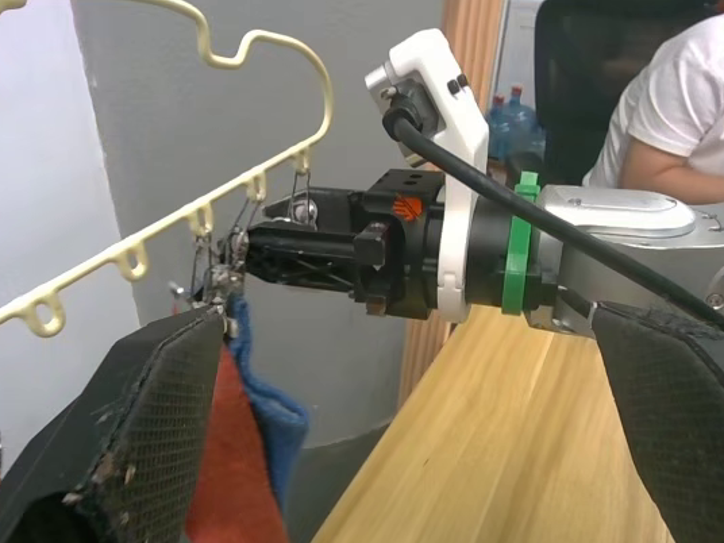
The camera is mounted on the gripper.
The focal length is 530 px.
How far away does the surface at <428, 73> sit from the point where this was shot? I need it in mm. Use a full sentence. Looking through the camera, the surface at <428, 73> is about 187 millimeters away.
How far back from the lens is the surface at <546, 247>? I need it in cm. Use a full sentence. From the lens, the surface at <546, 247> is about 20.8 centimeters away.
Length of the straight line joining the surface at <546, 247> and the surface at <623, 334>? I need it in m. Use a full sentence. The actual distance between the surface at <546, 247> and the surface at <623, 334> is close to 0.119 meters.
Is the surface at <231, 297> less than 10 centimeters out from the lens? no
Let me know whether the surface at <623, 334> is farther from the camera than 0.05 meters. yes
